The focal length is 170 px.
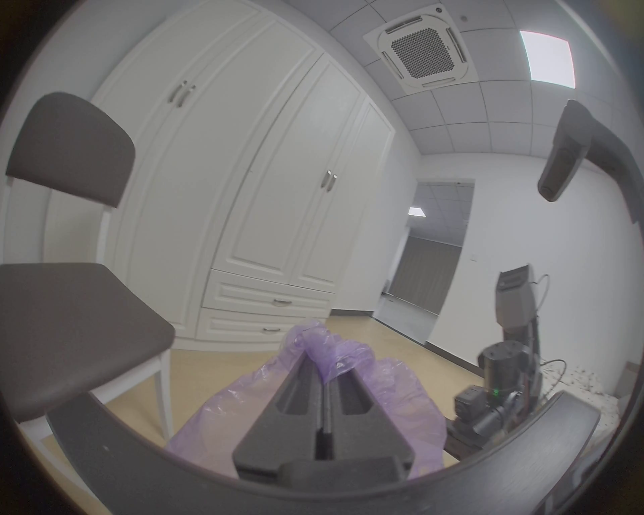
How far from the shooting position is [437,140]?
6.700 ft

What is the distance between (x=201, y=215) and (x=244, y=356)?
0.739 metres

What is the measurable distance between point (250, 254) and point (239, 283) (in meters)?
0.141

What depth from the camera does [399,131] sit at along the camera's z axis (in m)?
2.014

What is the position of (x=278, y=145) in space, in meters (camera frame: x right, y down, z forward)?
(-0.191, -0.509, 0.686)

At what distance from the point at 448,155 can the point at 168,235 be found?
11.407 ft

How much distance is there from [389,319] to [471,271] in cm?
168.0

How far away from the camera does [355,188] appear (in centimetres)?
102.9

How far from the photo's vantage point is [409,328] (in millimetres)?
2714

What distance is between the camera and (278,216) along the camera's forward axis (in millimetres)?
787

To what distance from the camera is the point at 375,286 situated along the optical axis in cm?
249.0

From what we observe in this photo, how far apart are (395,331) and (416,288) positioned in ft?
10.052

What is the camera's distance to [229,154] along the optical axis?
0.579 m

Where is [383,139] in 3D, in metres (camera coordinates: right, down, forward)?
(0.457, -0.866, 1.075)

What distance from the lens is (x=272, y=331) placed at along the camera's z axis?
928 millimetres

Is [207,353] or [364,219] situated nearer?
[207,353]

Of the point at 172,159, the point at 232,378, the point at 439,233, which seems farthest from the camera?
the point at 439,233

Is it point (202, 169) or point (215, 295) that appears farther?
point (215, 295)

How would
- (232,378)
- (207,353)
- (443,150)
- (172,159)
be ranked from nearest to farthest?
(172,159)
(232,378)
(207,353)
(443,150)

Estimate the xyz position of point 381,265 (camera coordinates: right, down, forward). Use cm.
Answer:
(86.7, 10.6, 243.9)

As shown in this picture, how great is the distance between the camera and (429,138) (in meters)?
2.102

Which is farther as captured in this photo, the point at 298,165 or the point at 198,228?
the point at 298,165

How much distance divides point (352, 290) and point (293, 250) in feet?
4.843
